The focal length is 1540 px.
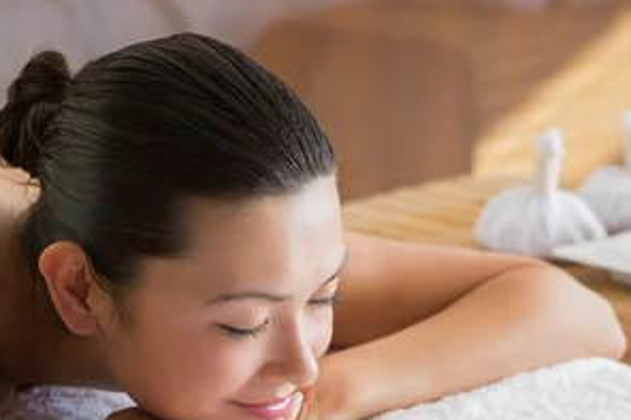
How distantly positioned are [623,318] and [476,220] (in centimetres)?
44

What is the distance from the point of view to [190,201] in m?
1.11

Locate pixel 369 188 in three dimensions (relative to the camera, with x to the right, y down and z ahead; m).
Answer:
(0.12, -0.05, 3.55)

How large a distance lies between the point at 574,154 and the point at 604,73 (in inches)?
7.8

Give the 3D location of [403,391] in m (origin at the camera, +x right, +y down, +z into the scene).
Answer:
(0.08, 0.16, 1.34)

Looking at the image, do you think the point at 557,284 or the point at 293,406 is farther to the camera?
the point at 557,284

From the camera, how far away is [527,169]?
11.7 feet

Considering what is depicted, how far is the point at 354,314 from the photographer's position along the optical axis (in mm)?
1509

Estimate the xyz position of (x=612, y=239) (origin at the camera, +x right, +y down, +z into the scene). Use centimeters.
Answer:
(39, 4, 203)

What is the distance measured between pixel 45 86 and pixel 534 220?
91 centimetres

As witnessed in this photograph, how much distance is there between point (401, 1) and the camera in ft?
11.4

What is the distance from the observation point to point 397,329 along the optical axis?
1.52 m

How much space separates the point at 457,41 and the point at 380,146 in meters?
0.29

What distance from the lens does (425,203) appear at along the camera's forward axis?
2353 millimetres

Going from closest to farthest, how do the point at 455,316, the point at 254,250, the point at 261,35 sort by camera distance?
1. the point at 254,250
2. the point at 455,316
3. the point at 261,35

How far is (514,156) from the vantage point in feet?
11.6

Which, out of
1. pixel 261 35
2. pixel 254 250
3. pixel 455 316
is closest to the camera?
pixel 254 250

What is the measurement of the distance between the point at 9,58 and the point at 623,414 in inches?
83.9

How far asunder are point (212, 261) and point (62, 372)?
0.98 feet

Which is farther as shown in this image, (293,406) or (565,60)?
(565,60)

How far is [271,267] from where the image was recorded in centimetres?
111

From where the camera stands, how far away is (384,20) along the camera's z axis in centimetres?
347

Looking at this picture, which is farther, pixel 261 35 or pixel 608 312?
pixel 261 35
